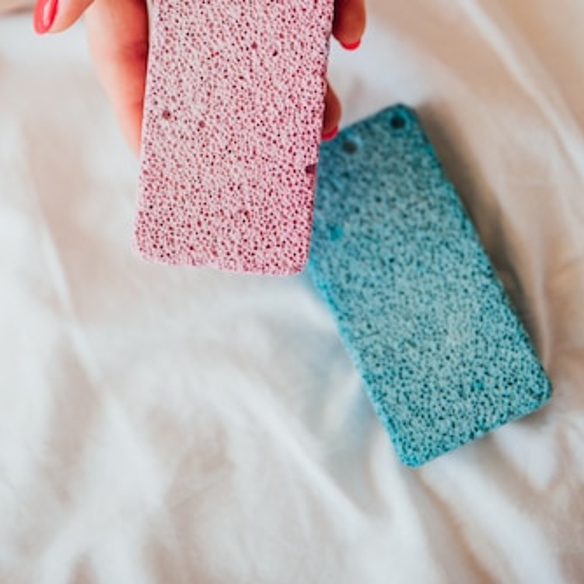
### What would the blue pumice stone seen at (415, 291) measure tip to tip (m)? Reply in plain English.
Probably 0.095 meters.

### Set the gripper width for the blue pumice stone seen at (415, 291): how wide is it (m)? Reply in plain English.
It's about 0.046 meters across.

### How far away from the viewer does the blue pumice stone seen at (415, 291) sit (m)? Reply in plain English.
Its depth is about 0.453 meters.

